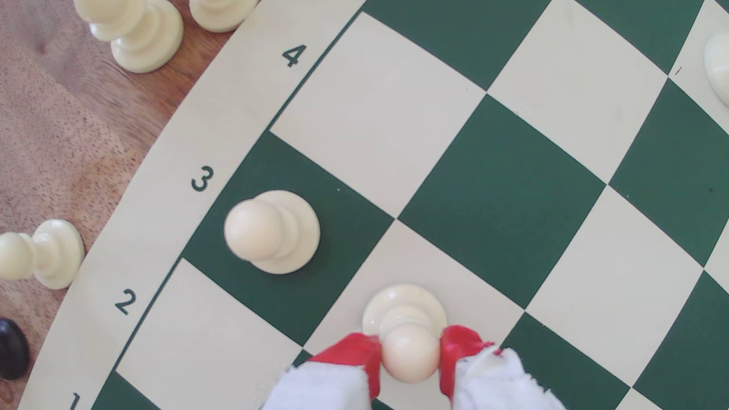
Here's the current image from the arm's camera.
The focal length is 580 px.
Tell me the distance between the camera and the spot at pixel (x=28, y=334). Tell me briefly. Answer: About 13.4 cm.
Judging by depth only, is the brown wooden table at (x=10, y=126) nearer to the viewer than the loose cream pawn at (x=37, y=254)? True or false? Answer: False
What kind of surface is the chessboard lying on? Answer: It is lying on a brown wooden surface.
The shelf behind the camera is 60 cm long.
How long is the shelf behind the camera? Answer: 60 cm
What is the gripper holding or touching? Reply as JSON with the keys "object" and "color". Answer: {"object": "chess piece", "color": "cream"}
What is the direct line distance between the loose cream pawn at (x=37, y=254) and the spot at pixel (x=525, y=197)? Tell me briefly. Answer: approx 11.7 cm
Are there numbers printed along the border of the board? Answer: Yes, there are numbers printed along the border.
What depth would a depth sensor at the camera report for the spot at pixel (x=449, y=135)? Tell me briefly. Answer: About 13.1 cm from the camera.
